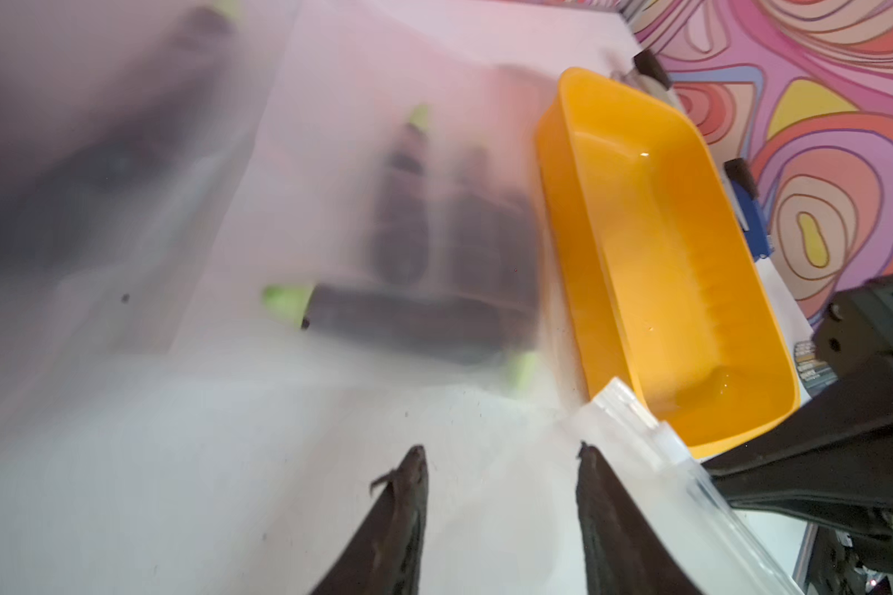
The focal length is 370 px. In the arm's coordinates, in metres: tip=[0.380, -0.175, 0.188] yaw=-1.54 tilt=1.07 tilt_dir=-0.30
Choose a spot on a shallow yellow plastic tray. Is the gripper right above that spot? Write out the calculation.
Shallow yellow plastic tray: pixel (631, 250)
Going straight down, the gripper lands at: (360, 472)
Error right in the picture ≈ 0.270 m
Error up in the picture ≈ 0.212 m
Picture right, in the arm's axes = (cos(yaw), sin(yaw)) = (cos(-1.54), sin(-1.54)) = (0.031, -1.000)
Picture up, in the arm's axes = (-sin(yaw), cos(yaw)) = (1.000, 0.031)
Move = error right × picture right + error up × picture up = 0.270 × (0.031, -1.000) + 0.212 × (1.000, 0.031) = (0.220, -0.263) m
Target = tip + move = (0.380, -0.175) + (0.220, -0.263) = (0.600, -0.438) m
Length of the move = √(0.220² + (-0.263)²) = 0.343 m
Lined up (within 0.02 m)? 0.343 ≥ 0.02, so no
